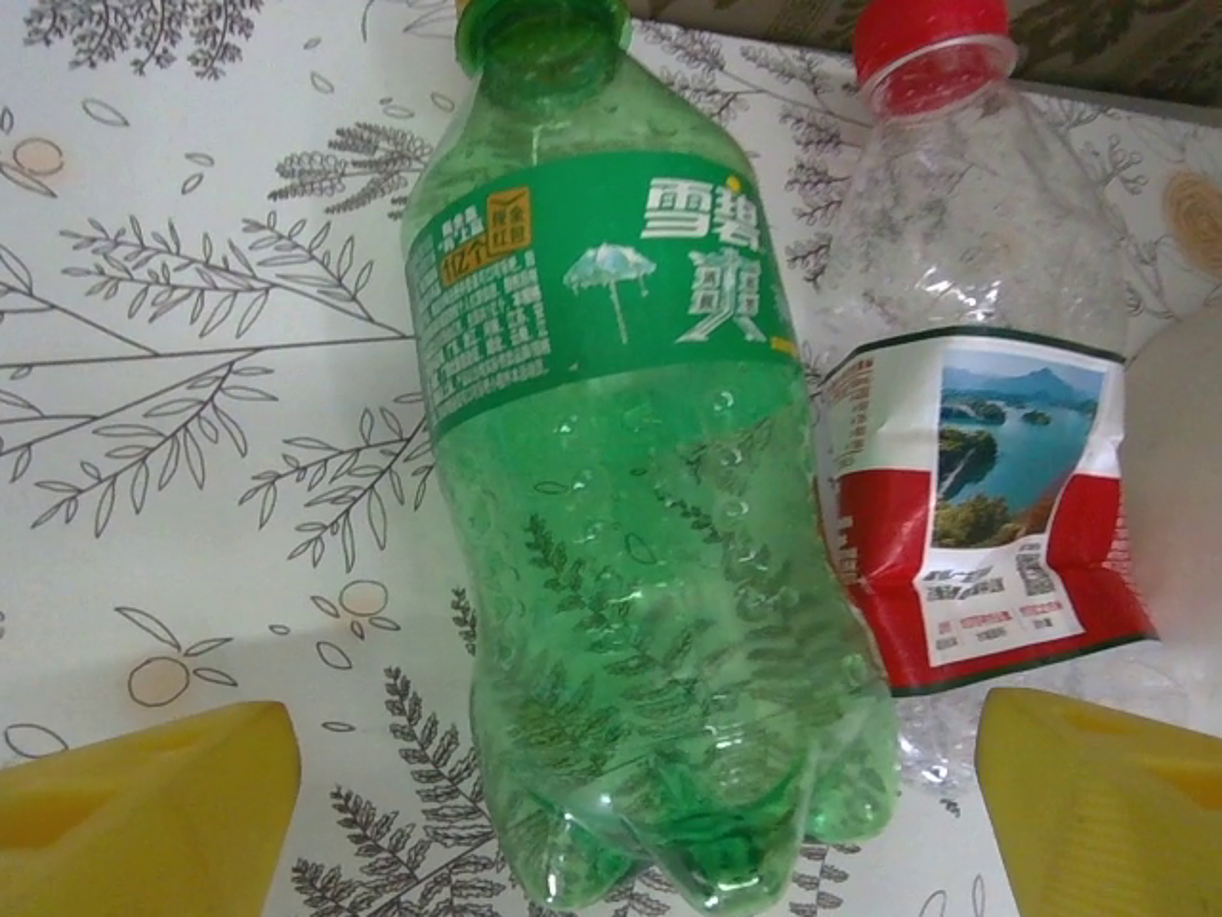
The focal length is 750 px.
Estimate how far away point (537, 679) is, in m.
0.093
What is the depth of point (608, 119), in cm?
10.5
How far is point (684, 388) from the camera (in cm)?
9.6
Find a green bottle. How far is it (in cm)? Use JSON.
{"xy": [680, 705], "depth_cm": 9.3}
